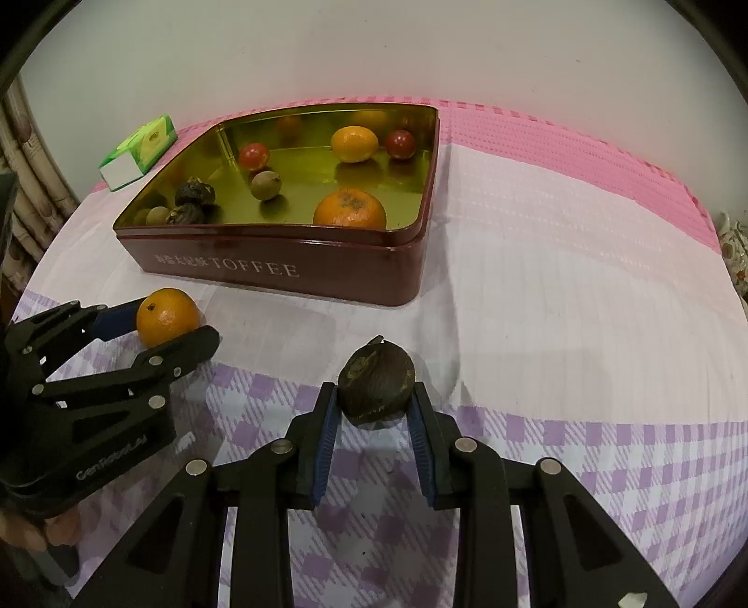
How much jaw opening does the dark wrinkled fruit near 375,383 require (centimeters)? 3.4 cm
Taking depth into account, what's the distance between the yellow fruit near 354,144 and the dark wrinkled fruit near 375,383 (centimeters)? 19.6 cm
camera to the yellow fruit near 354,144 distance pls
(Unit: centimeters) 20.7 cm
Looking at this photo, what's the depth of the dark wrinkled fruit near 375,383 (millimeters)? 107 mm
